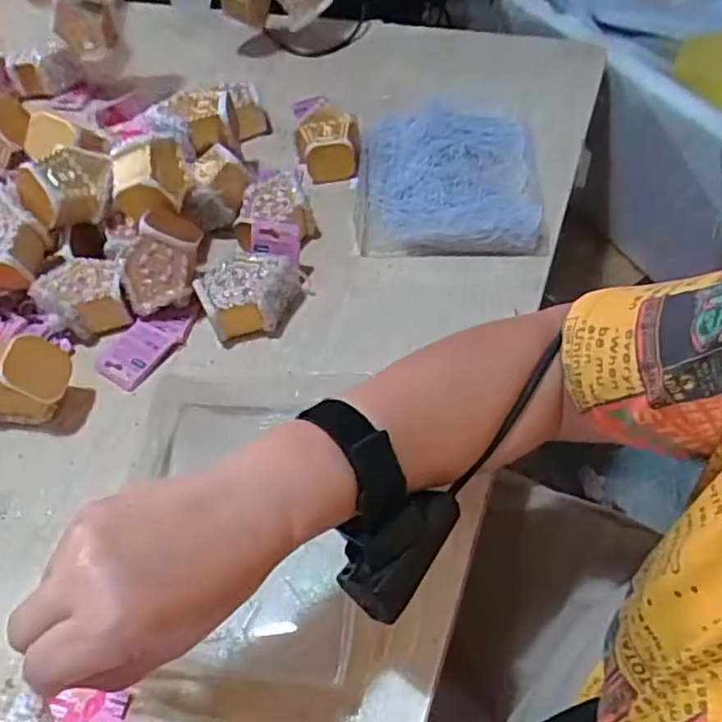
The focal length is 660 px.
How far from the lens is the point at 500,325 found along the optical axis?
1.306 feet

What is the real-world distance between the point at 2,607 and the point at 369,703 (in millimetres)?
260

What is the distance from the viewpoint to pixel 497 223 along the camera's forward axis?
60.8cm

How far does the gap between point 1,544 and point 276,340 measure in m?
0.259

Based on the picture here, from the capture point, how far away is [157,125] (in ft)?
2.122

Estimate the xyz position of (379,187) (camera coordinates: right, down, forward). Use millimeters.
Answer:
(19, -176, 669)

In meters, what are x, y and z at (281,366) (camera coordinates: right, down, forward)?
(-0.067, 0.005, 0.557)

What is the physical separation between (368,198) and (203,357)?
237 mm

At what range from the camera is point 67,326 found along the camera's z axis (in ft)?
1.868

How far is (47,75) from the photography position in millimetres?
829

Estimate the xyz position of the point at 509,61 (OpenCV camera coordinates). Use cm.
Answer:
(18.2, -36.9, 80.9)

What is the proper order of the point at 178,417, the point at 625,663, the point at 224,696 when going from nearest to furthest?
the point at 625,663
the point at 224,696
the point at 178,417

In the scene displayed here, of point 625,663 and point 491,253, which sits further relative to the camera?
point 491,253

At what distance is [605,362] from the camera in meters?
0.343

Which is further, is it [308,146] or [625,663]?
[308,146]

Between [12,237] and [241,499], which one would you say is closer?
[241,499]

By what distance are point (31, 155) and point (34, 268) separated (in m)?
0.127

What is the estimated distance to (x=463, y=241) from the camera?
1.999 feet

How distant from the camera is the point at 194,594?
0.847ft

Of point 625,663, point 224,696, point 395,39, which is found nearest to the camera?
point 625,663

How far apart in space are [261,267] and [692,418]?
367mm

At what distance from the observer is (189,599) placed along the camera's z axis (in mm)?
256

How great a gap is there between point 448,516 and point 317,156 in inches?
17.79
